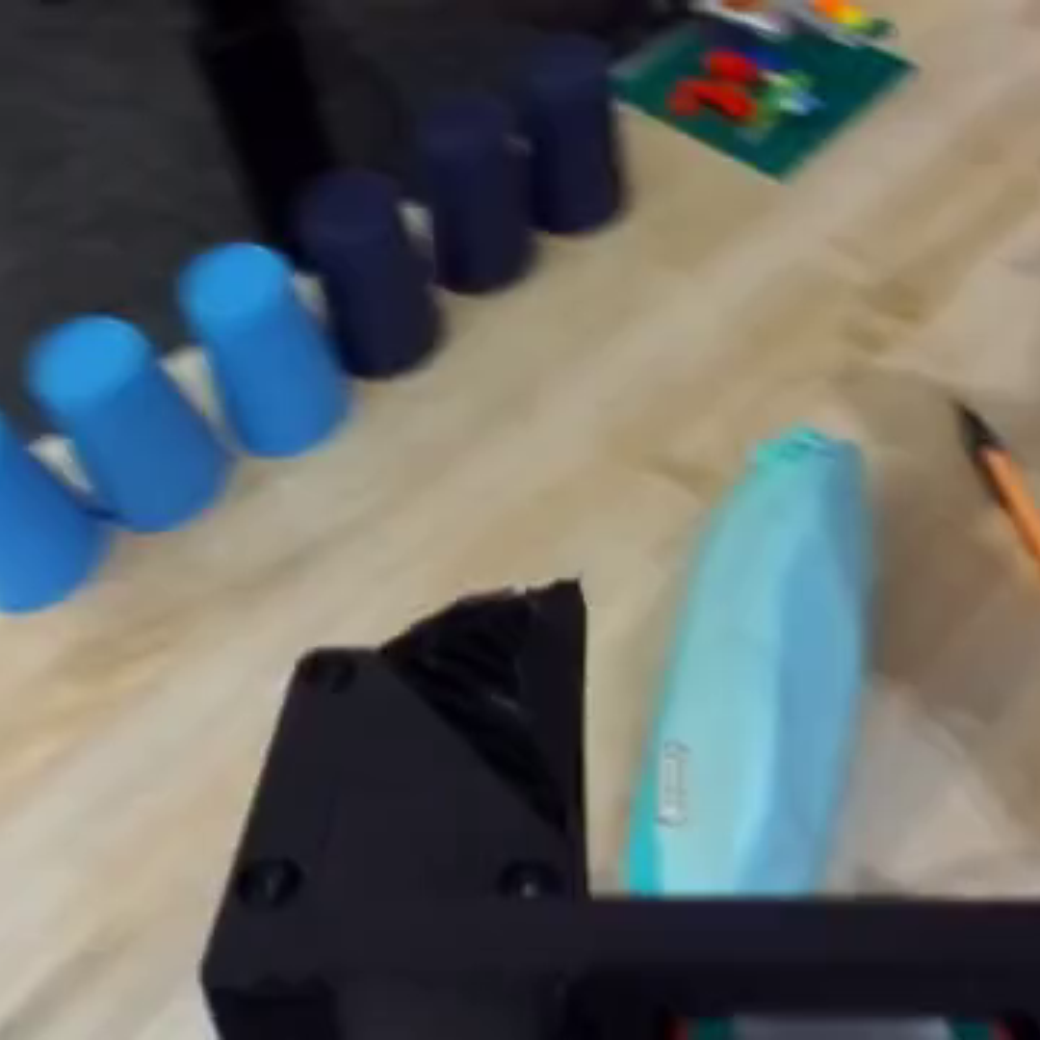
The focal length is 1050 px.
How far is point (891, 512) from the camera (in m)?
0.561
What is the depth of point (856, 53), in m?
0.778
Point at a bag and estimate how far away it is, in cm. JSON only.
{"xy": [761, 665], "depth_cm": 41.5}
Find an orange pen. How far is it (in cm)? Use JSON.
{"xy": [1018, 507], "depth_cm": 55.1}
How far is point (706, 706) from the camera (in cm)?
42.4
